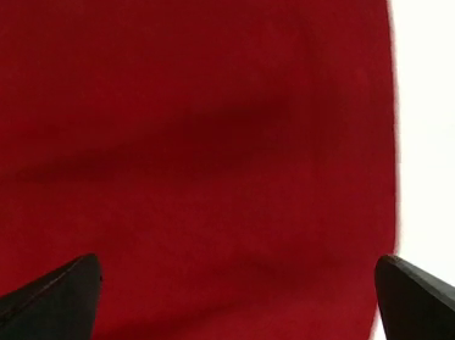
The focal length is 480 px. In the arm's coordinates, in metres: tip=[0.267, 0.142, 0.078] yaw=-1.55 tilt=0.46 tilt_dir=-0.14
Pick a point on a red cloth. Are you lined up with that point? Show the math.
Red cloth: pixel (154, 92)
Going straight down, the gripper lands at: (226, 188)
Offset right in the picture ≈ -0.028 m
Offset up in the picture ≈ 0.043 m
Picture right, in the arm's axes = (cos(yaw), sin(yaw)) = (cos(-1.55), sin(-1.55)) = (0.021, -1.000)
Picture up, in the arm's axes = (-sin(yaw), cos(yaw)) = (1.000, 0.021)
Move = offset right * picture right + offset up * picture up = -0.028 * (0.021, -1.000) + 0.043 * (1.000, 0.021) = (0.042, 0.029) m
Goal = tip + move = (0.267, 0.142) + (0.042, 0.029) = (0.309, 0.171) m
Distance to move = sqrt(0.042^2 + 0.029^2) = 0.051 m
Lined up (within 0.02 m)? 0.051 >= 0.02, so no
